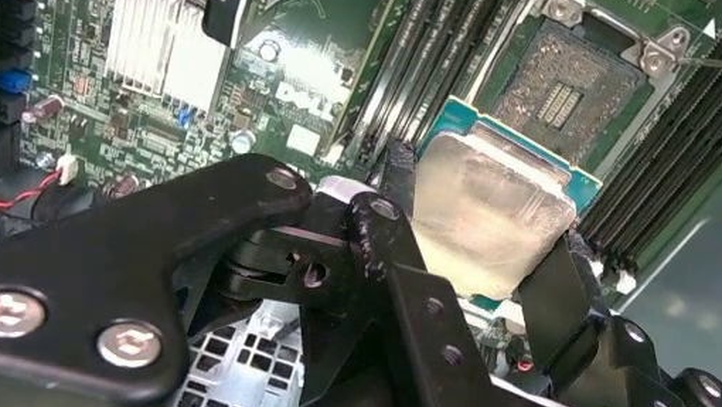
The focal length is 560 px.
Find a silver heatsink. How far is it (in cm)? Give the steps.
Location: (163, 54)
Endpoints: (112, 28), (224, 60)
Apparent size = sqrt((224 - 112)**2 + (60 - 28)**2) = 116 px
True size ~ 4.4 cm
Distance from the camera = focal length * true size / apparent size = 560 * 4.4 / 116 = 21.2 cm
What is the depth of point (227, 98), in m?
0.248
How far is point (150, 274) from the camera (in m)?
0.070
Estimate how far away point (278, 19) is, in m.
0.229
